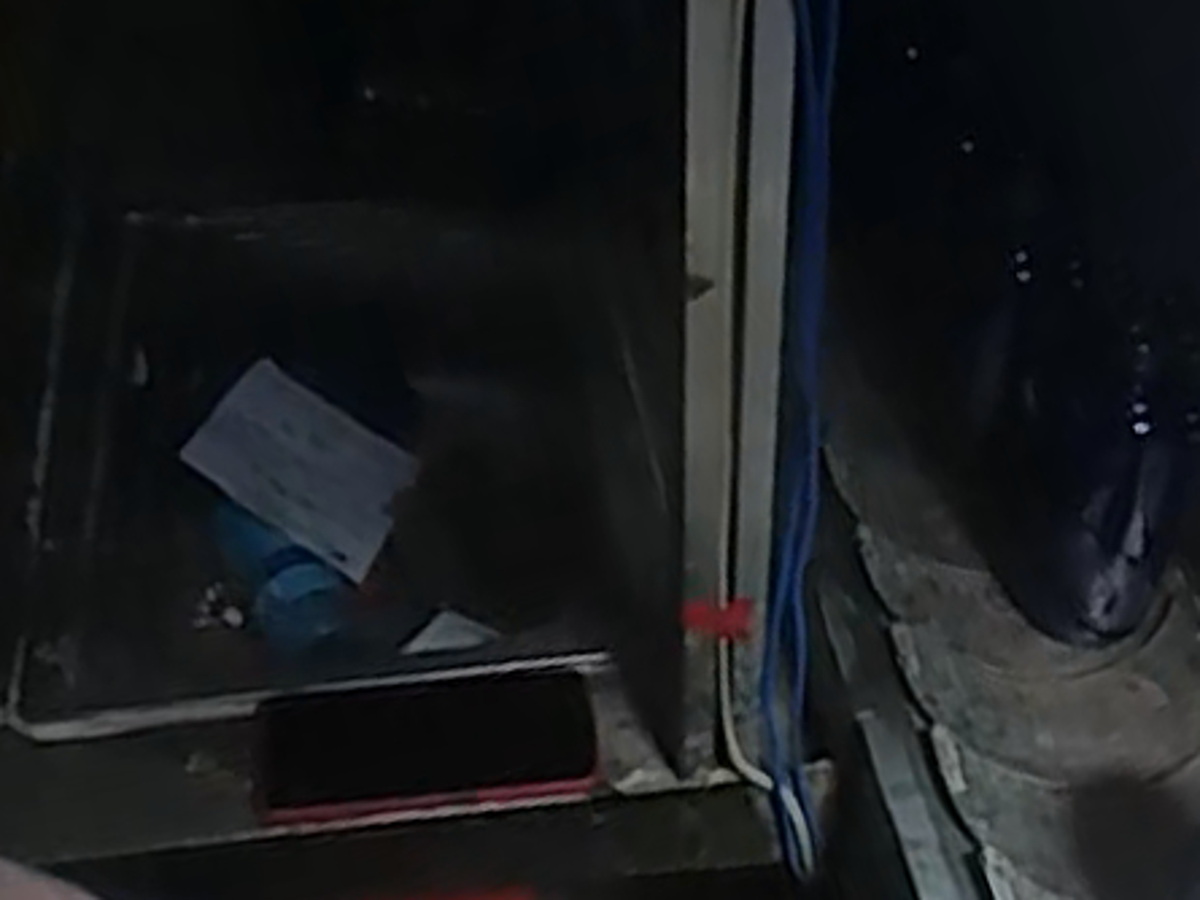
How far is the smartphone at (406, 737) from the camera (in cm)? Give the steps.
Opposite edges: (256, 768), (597, 729)
Physical size across the view: about 17.4 cm
Size in pixels = sqrt((597 - 256)^2 + (768 - 729)^2) = 343 px
Focal length: about 1690 px
Depth = focal length * physical size / size in pixels = 1690 * 17.4 / 343 = 85.7 cm
